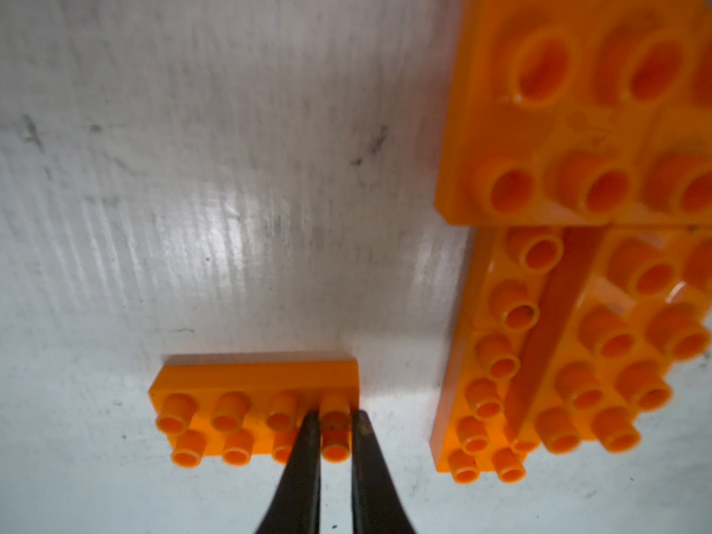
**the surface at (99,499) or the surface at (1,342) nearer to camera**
Between the surface at (99,499) and the surface at (1,342), the lens is nearest to the surface at (1,342).

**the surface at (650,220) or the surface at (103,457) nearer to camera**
Between the surface at (650,220) and the surface at (103,457), the lens is nearest to the surface at (650,220).

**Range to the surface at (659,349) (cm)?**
Judging by eye, the surface at (659,349) is 7.7 centimetres from the camera.

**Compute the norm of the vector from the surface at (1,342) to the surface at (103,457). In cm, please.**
The segment joining the surface at (1,342) and the surface at (103,457) has a length of 5.5 centimetres.

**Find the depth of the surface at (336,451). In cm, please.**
Relative to the camera, the surface at (336,451) sits at a depth of 9.5 centimetres.

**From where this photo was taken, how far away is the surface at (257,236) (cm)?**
The camera sees the surface at (257,236) at a depth of 7.8 centimetres.

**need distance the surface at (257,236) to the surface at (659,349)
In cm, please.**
The real-world distance between the surface at (257,236) and the surface at (659,349) is approximately 10.1 centimetres.

